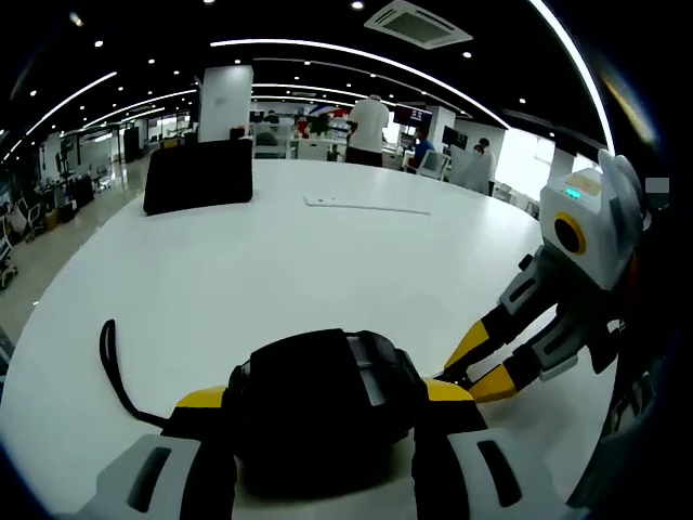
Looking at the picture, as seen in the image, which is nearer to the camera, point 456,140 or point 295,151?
point 295,151

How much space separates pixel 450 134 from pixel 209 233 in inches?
170.80

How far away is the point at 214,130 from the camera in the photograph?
3.707 metres

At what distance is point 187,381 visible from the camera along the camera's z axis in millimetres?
127

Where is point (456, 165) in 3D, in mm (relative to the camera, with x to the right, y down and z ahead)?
(890, -775, 1347)

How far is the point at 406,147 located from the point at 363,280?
3599 mm

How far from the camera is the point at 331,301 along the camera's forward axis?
0.218m

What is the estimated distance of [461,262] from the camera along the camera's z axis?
32.6 cm

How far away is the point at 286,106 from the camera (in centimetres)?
496.0

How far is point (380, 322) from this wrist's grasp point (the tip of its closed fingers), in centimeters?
9.8

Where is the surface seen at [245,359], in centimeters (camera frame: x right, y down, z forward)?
(-6.4, 6.4, 15.4)

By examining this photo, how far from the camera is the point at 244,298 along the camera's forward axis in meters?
0.204

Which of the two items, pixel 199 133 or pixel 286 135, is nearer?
pixel 286 135

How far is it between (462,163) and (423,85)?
13.899 ft

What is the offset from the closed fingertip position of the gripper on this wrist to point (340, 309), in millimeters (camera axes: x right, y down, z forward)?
(4, -25, 95)

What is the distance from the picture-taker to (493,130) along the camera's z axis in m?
3.958

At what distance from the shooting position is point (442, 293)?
25.2 centimetres

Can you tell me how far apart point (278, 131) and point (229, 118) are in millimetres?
2411

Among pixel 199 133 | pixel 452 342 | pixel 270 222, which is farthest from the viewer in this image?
pixel 199 133

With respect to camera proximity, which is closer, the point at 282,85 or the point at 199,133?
the point at 199,133

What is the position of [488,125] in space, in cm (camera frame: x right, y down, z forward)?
(416.2, -393.6, 408.8)

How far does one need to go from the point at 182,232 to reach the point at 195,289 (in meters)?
0.145

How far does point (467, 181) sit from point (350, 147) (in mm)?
1494

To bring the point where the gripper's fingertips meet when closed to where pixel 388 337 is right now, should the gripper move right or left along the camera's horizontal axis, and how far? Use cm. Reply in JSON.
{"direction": "right", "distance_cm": 4.5}

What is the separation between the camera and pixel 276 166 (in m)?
0.718

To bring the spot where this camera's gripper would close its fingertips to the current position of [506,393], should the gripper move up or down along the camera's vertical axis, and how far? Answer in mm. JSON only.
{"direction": "down", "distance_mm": 20}

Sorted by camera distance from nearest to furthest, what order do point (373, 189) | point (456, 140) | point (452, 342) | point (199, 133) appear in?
point (452, 342) < point (373, 189) < point (456, 140) < point (199, 133)
